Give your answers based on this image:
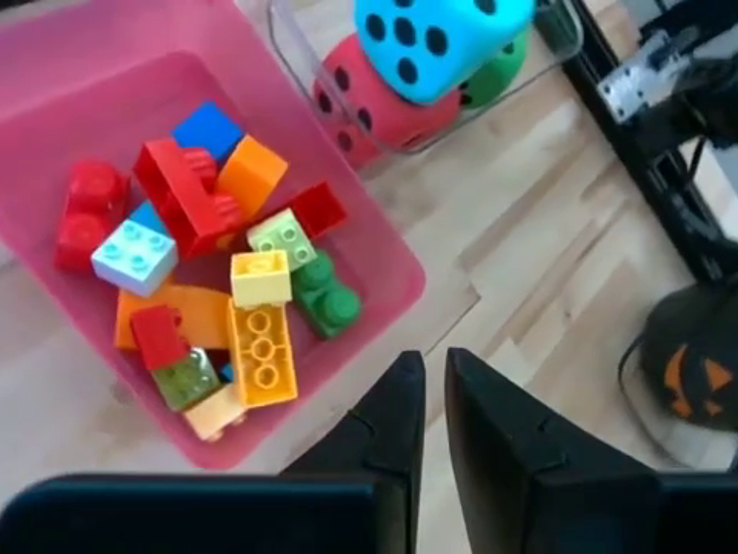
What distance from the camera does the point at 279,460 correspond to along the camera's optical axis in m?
0.34

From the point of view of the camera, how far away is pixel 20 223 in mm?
307

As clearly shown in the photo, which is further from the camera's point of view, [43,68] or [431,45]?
[43,68]

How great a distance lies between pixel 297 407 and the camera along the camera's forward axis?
1.151ft

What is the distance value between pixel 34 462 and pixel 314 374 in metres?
0.17

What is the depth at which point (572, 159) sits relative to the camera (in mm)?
538

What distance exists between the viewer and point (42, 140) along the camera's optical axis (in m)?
0.32

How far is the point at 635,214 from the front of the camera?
56.8 centimetres

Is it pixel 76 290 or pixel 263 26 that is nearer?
pixel 76 290

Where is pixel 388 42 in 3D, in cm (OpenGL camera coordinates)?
(1.2, 14.7, -31.1)

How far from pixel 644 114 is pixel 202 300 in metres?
0.52

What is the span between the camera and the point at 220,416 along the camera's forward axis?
297 mm

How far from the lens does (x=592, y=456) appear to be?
60 millimetres

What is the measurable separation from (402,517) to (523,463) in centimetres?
1.7

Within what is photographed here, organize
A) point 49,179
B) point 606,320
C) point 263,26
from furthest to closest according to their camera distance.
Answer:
1. point 606,320
2. point 263,26
3. point 49,179

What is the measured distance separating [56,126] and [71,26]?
0.203 feet

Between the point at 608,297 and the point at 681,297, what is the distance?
7.0cm

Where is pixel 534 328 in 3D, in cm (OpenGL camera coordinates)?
(15.7, -4.9, -46.6)

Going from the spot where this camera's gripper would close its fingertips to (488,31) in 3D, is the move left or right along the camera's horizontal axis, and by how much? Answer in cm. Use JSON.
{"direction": "right", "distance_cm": 5.3}

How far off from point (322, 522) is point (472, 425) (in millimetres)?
49

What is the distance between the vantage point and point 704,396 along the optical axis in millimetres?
447

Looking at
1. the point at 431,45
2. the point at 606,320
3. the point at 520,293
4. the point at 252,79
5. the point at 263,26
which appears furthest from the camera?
the point at 606,320

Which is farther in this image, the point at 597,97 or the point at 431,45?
the point at 597,97

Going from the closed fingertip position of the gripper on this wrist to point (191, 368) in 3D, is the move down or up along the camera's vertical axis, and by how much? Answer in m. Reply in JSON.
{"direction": "down", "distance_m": 0.035}

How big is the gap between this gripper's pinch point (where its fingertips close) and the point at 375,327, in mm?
247

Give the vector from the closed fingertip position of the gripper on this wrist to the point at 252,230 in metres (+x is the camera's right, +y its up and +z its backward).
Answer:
(-0.088, 0.050, -0.210)

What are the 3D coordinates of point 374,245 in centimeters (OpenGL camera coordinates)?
(0.4, 2.3, -36.0)
